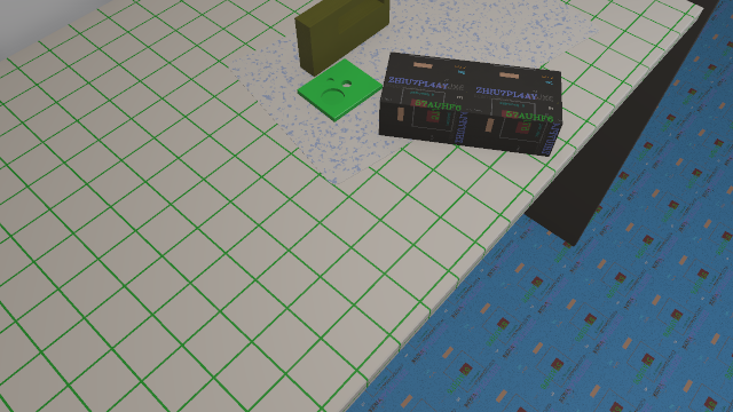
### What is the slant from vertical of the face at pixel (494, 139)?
0°.

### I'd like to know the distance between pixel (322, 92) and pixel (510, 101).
28 centimeters.

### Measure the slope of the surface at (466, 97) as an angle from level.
0°.

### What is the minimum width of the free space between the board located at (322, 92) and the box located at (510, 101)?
1 centimeter.

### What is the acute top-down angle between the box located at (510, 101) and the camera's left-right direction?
10°.

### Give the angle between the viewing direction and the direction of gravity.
34°.

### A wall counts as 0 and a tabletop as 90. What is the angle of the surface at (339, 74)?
89°.

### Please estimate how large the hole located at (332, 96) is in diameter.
4 centimeters.

